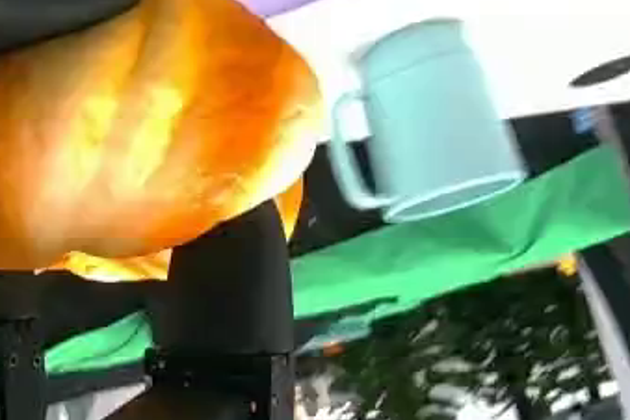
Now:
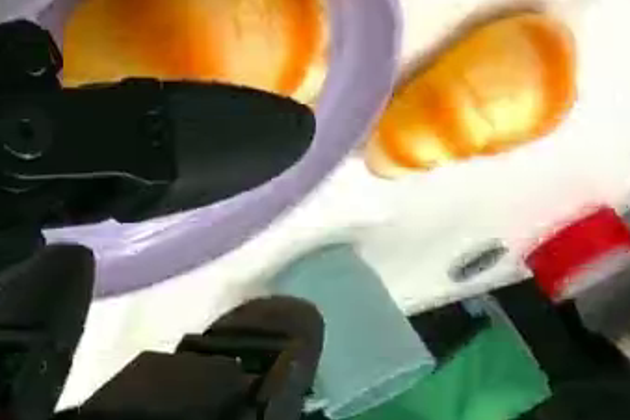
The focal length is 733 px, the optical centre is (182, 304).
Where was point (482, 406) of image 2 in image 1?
[557, 228]
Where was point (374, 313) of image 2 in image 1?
[464, 111]
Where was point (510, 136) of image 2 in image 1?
out of view
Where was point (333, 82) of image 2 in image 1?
out of view
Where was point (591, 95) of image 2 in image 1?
out of view
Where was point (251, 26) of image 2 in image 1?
out of view
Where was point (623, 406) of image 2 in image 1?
out of view
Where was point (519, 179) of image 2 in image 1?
out of view
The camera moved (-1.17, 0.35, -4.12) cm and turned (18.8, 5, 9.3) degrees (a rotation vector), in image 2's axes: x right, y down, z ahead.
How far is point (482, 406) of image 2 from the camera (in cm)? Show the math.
In image 1: (557, 228)
Lens distortion: small
Without the rotation = (557, 228) rotated by (-18.8, -5, -9.3) degrees = (485, 415)
Disparity in y = 415 − 406 = 9 px, too small to triangulate
Estimated depth ≈ 100.0 cm
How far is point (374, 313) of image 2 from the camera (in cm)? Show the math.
In image 1: (464, 111)
Lens distortion: small
Without the rotation = (464, 111) rotated by (-18.8, -5, -9.3) degrees = (370, 322)
Disparity in y = 322 − 313 = 9 px, too small to triangulate
Estimated depth ≈ 47.5 cm
